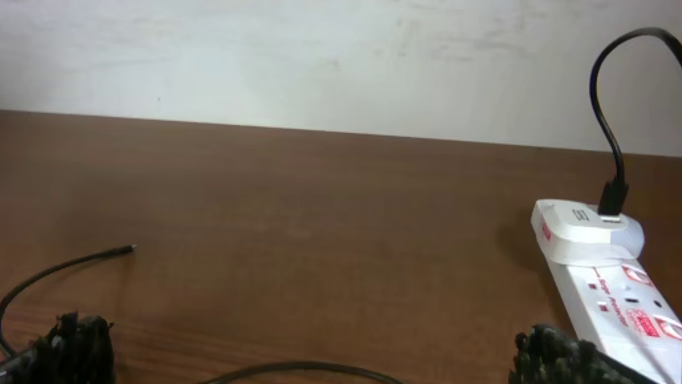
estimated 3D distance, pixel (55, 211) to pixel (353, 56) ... 40.1 centimetres
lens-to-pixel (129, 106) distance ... 64.9 centimetres
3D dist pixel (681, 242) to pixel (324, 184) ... 35.9 centimetres
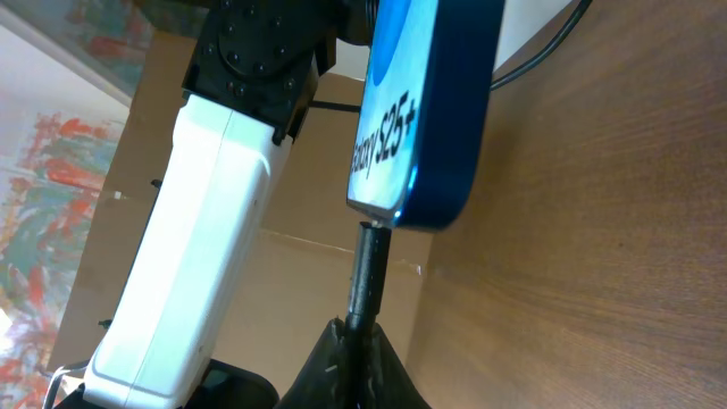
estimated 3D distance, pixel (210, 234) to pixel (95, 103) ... 202.2 centimetres
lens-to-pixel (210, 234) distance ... 20.4 centimetres
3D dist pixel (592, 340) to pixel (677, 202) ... 13.9 centimetres
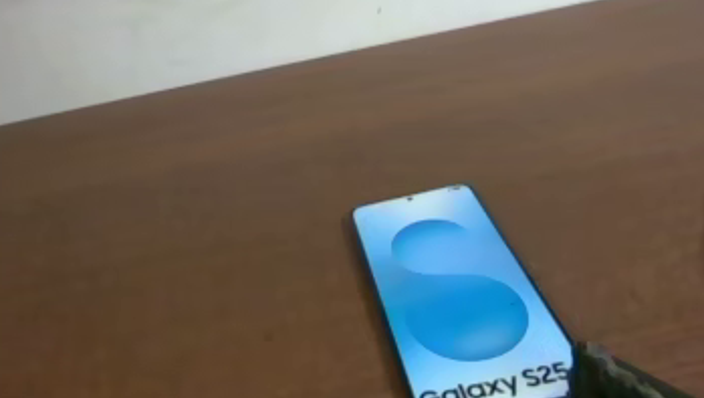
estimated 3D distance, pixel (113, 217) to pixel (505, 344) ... 27.6 centimetres
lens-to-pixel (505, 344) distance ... 31.0 centimetres
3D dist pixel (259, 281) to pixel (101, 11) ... 33.3 centimetres
